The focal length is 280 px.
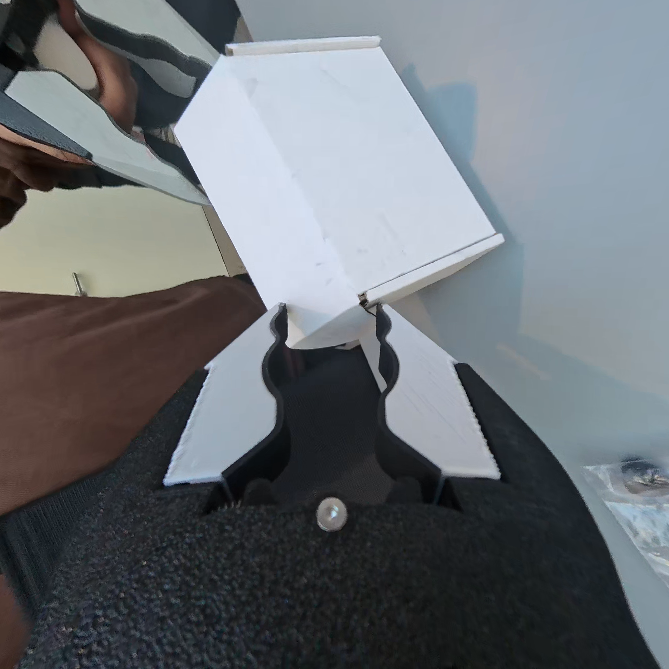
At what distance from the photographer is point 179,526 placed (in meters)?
0.053

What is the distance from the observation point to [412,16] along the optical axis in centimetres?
19.0

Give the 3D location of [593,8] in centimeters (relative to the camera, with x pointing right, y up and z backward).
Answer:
(12.4, 15.6, -13.4)

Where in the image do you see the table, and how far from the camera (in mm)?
(579, 108), 146 mm

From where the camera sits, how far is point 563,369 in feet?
0.586

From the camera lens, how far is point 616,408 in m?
0.164

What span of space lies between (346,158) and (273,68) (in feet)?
0.205

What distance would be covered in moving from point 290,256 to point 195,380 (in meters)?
0.084

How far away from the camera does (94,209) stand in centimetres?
178.2

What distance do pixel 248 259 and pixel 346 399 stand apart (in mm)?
184

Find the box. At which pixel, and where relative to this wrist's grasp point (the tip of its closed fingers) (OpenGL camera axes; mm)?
(362, 163), offset (16, 80, -1)

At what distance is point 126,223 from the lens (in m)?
1.857

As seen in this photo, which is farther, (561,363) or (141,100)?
(141,100)

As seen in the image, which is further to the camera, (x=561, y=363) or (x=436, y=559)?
(x=561, y=363)

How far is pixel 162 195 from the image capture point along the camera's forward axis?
2.084m

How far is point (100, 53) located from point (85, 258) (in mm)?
2009

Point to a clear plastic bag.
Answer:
(633,507)

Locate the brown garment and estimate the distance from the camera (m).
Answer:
(90,362), 0.252 m

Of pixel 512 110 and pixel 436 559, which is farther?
pixel 512 110

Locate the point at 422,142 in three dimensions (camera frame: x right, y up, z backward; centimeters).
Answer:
(5.4, 11.9, -17.4)

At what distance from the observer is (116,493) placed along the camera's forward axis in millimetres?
58
